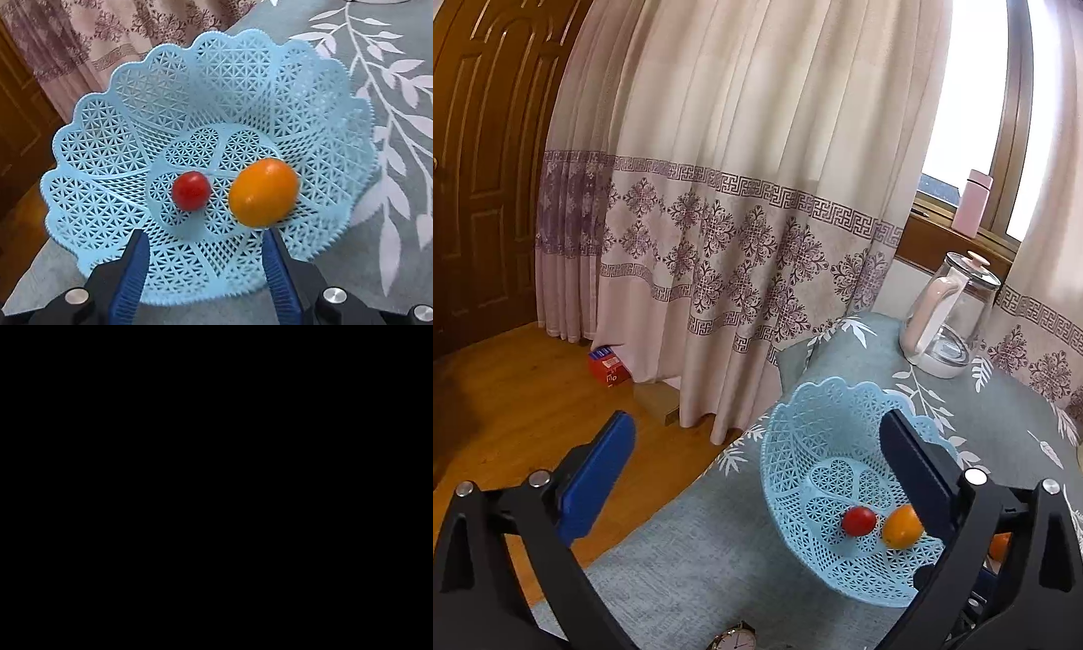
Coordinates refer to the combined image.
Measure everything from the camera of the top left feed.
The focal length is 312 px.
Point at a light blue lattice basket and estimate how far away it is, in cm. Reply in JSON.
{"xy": [117, 147], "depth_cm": 25.1}
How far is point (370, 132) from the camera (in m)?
0.15
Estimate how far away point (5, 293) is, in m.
1.16
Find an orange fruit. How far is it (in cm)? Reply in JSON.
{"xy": [263, 193], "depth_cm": 17.3}
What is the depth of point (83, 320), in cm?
6.9
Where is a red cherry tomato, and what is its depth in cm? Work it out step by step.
Pixel: (191, 190)
Opposite edges: (171, 196), (210, 186)
Span in pixels = √((210 − 171)² + (196 − 186)²) = 40 px
True span ≈ 2.6 cm
Distance = focal length × true span ÷ span in pixels = 312 × 2.6 ÷ 40 = 20.3 cm
